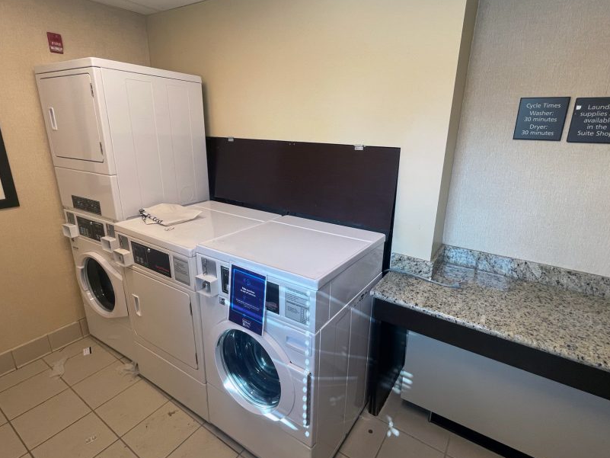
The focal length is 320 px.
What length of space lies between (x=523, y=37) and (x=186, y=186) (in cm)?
208

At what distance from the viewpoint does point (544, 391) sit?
4.39ft

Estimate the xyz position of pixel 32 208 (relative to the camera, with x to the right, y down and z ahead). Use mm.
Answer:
(-1713, -134, 2075)

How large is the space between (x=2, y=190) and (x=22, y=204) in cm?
13

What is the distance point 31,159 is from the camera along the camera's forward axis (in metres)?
2.03

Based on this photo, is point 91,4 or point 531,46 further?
point 91,4

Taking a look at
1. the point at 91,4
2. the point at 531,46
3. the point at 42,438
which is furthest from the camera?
the point at 91,4

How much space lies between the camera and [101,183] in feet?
6.01

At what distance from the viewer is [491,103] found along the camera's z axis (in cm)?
156

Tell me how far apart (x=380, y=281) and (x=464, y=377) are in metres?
0.60

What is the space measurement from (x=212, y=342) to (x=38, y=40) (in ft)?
6.77

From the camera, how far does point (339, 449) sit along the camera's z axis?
1.64 meters

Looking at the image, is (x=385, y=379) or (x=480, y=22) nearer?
(x=480, y=22)

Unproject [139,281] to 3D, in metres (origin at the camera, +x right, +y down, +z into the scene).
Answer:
(-0.89, 0.28, 1.77)

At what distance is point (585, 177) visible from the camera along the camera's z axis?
4.70 ft

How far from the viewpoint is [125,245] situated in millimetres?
1781

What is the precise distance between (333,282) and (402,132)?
0.85 m

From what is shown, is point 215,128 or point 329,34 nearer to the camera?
point 329,34

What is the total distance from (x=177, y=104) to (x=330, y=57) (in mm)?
1029

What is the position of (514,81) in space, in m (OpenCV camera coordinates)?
(1.01, -0.71, 1.49)

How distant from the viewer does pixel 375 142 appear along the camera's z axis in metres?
1.66

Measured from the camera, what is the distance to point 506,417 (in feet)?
4.80

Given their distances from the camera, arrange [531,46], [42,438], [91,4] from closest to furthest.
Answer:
[531,46] → [42,438] → [91,4]
